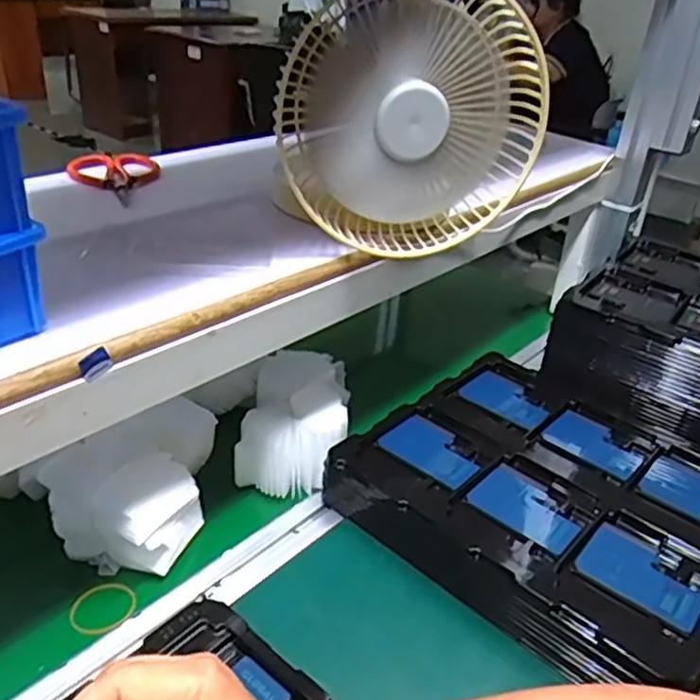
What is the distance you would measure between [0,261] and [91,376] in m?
0.077

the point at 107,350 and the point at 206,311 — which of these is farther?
the point at 206,311

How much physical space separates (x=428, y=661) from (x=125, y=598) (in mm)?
234

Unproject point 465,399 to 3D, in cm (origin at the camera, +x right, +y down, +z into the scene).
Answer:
(11.9, 5.1, 69.0)

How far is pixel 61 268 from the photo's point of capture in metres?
0.463

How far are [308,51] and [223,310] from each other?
0.199 meters

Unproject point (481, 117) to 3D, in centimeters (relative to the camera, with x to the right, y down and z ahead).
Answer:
(10.3, -18.1, 53.4)

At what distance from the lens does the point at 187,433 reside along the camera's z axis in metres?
0.600

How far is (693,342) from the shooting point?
0.652 m

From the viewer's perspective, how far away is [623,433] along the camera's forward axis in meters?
0.670

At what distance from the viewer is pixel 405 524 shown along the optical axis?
1.796 ft

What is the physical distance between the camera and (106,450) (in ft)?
1.737

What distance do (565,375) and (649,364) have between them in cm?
8.5

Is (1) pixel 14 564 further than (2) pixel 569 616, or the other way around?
(1) pixel 14 564

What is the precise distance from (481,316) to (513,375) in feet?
1.166

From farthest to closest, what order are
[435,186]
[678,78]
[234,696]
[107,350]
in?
[678,78] → [435,186] → [107,350] → [234,696]

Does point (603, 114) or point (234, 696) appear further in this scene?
point (603, 114)

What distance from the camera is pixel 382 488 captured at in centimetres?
55.8

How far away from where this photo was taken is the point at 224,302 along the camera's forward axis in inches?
17.76

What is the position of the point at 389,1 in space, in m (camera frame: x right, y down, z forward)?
(0.028, -0.249, 0.493)

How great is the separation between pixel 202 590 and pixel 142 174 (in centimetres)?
38.3

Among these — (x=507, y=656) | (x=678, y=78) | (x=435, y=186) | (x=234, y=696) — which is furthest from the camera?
(x=678, y=78)

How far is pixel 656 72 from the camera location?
874 millimetres
